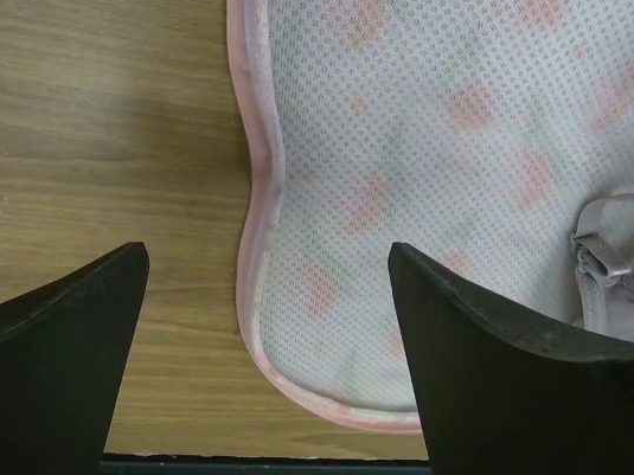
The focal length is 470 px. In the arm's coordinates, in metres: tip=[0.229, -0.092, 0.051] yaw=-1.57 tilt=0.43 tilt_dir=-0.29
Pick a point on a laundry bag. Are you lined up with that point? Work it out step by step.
Laundry bag: at (447, 66)
Where the gripper would land: (258, 206)
Error right in the image ~ 0.069 m
Error up in the image ~ 0.051 m
Image right, in the arm's axes = (cos(yaw), sin(yaw)) = (cos(-1.57), sin(-1.57)) = (0.001, -1.000)
Image up, in the arm's axes = (-sin(yaw), cos(yaw)) = (1.000, 0.001)
Move = error right * image right + error up * image up = 0.069 * (0.001, -1.000) + 0.051 * (1.000, 0.001) = (0.051, -0.069) m
Target = tip + move = (0.229, -0.092) + (0.051, -0.069) = (0.280, -0.161) m
Length of the move = sqrt(0.051**2 + (-0.069)**2) = 0.086 m
Lined up (within 0.02 m)? 0.086 >= 0.02, so no
